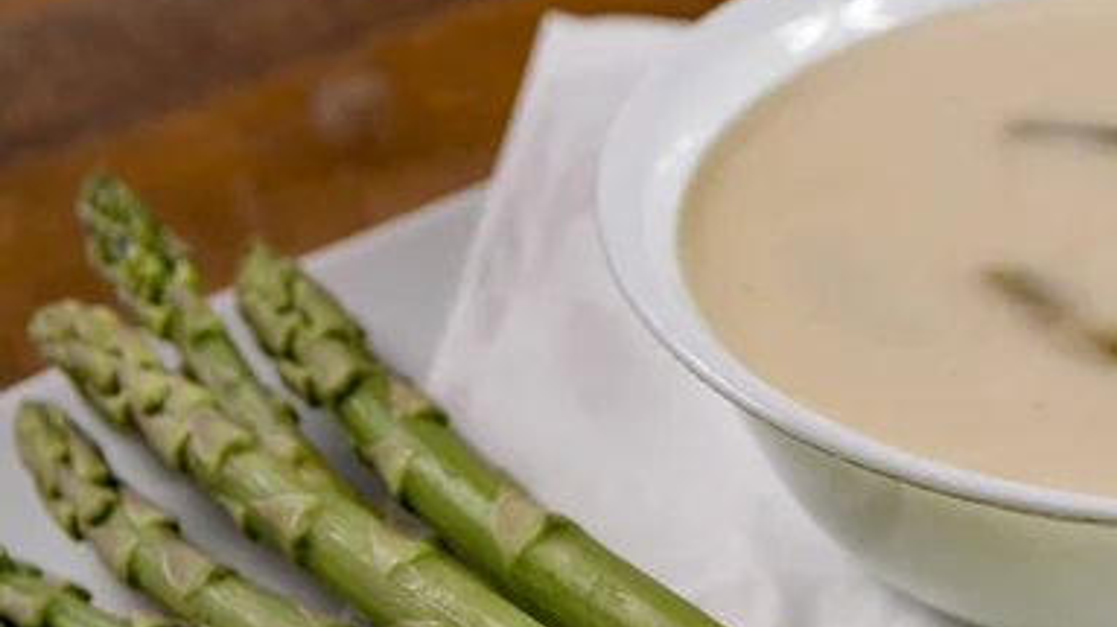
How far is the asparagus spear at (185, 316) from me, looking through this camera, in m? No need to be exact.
About 0.49 m from the camera.

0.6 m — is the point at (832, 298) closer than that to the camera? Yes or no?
yes

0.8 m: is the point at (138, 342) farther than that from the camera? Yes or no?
no

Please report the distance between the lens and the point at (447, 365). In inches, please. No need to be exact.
Close to 19 in.

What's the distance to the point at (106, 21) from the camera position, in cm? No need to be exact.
It's 63 cm away.

